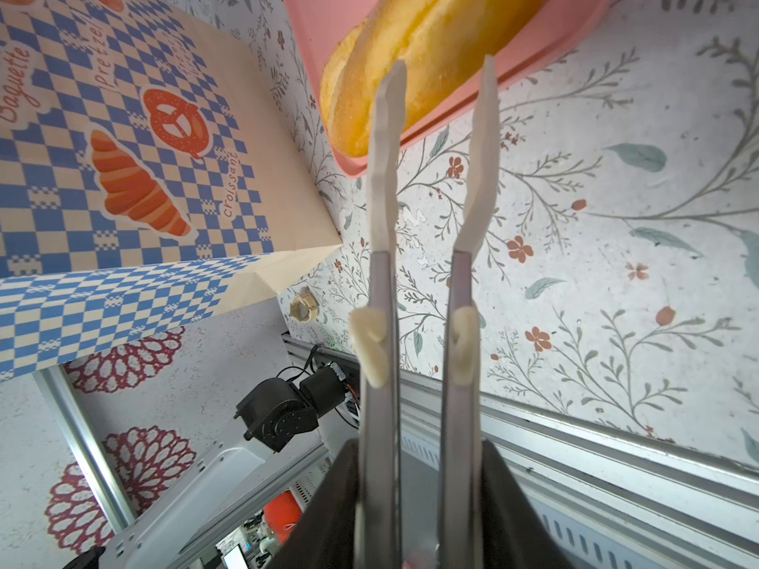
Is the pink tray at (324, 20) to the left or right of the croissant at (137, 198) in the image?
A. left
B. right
B. right
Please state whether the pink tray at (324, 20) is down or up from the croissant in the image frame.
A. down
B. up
B. up
